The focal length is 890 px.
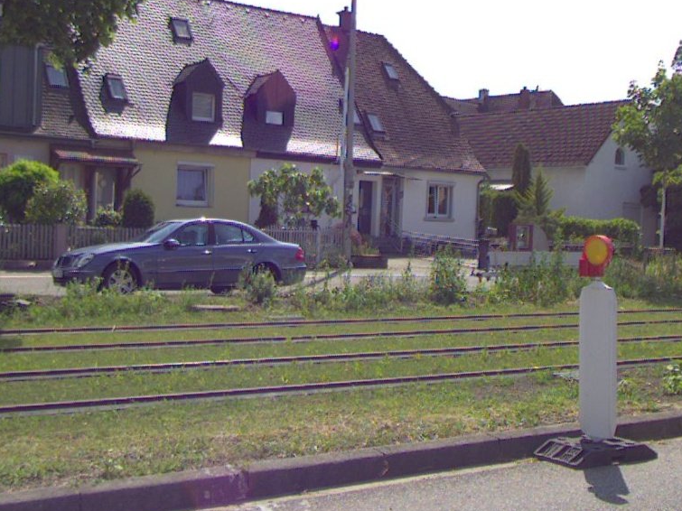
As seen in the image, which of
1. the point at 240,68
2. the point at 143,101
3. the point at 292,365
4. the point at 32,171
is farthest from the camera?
the point at 240,68

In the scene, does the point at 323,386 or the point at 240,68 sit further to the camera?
the point at 240,68

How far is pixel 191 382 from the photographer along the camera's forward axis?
27.1 ft

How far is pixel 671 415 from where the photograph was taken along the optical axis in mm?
7453

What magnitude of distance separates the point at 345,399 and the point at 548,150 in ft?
127

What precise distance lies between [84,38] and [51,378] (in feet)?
26.0

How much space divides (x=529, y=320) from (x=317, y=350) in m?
5.39

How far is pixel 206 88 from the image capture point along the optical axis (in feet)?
104

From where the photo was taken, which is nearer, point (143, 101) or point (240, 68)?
point (143, 101)

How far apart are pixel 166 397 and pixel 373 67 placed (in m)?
32.9

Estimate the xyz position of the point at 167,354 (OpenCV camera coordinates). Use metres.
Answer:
(-1.94, 1.05, 9.80)

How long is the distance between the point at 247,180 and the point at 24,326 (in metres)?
17.1

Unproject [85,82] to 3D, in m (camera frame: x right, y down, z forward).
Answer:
(-8.60, -5.56, 29.36)

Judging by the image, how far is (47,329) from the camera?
36.8 ft

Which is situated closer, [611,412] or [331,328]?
[611,412]

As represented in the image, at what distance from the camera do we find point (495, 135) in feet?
158

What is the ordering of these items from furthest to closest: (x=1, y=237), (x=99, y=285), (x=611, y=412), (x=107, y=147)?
(x=107, y=147) > (x=1, y=237) > (x=99, y=285) > (x=611, y=412)

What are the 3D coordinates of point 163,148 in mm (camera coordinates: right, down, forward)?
(-6043, -3495, 29934)

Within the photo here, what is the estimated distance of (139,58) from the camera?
31.5 meters

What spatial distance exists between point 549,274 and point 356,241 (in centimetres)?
905

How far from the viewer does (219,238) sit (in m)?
16.1

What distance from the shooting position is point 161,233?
15.4m

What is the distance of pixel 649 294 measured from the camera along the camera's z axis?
20.6 metres
